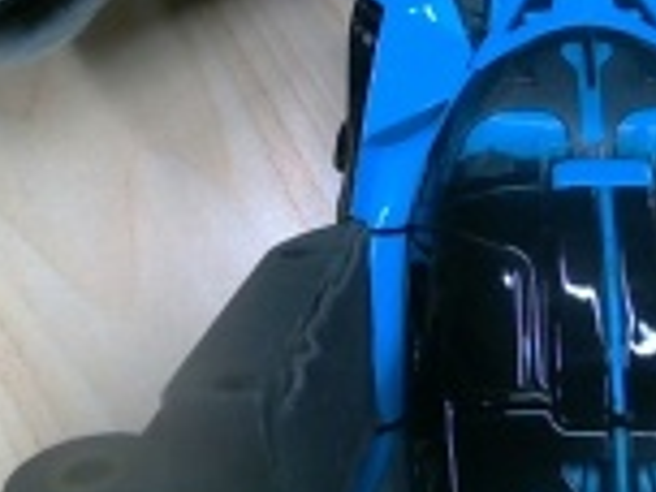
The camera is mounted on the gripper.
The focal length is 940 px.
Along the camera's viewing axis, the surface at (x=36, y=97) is 16.9 centimeters out.
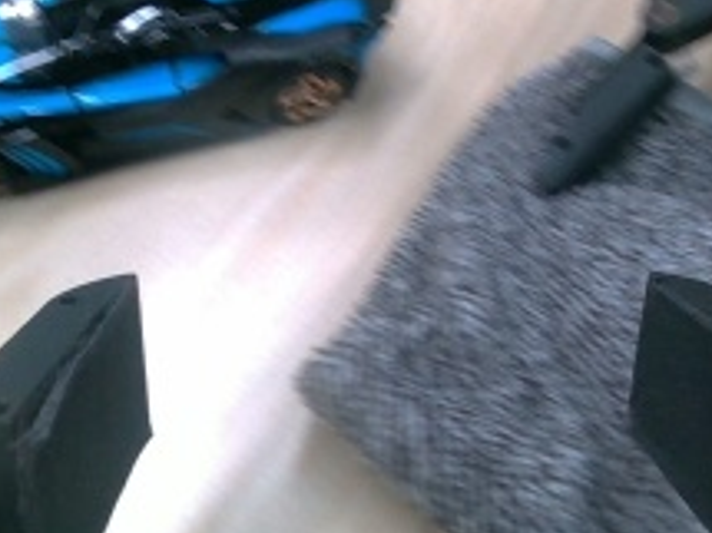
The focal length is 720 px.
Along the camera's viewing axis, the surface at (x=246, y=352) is 16.6 centimeters out.
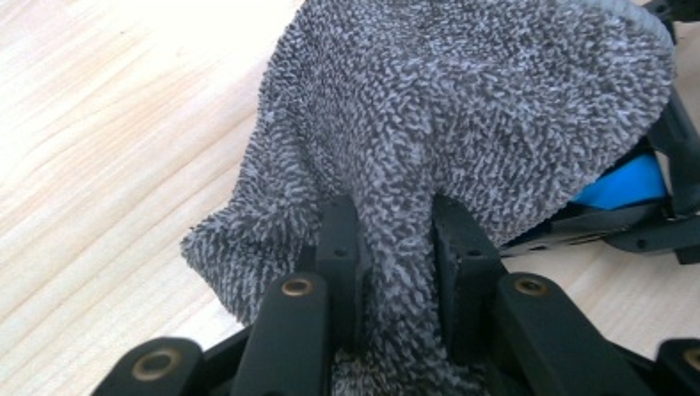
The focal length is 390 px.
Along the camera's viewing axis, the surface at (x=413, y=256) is 8.1 centimeters out.
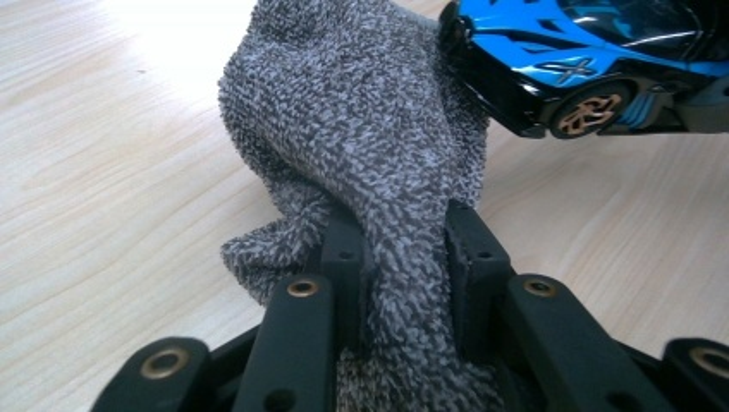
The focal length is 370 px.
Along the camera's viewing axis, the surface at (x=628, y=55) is 10.6 centimeters out.
